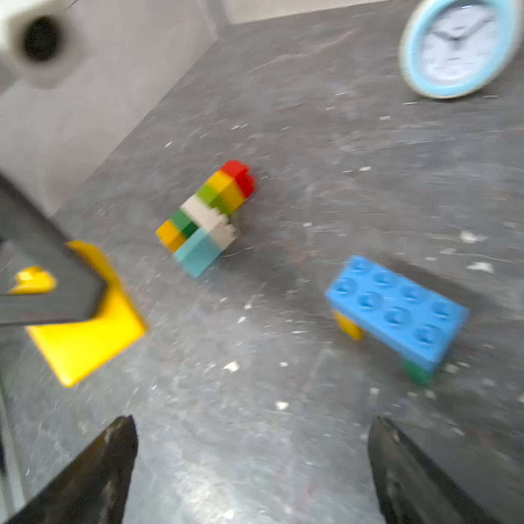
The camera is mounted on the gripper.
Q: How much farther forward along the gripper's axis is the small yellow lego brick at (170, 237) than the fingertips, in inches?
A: 8.8 inches
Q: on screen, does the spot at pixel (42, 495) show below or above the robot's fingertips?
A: below
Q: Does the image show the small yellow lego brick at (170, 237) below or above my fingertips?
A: above
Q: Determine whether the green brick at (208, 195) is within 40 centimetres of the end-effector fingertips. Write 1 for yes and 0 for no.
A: 1
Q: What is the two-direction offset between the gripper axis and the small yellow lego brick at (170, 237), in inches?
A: 3.6 inches to the left / 1.1 inches down
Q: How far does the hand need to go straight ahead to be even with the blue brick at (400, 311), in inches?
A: 2.6 inches
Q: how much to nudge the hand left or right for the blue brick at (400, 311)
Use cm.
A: 7.5 centimetres to the right
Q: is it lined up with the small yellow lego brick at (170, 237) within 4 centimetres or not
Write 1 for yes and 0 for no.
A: 0
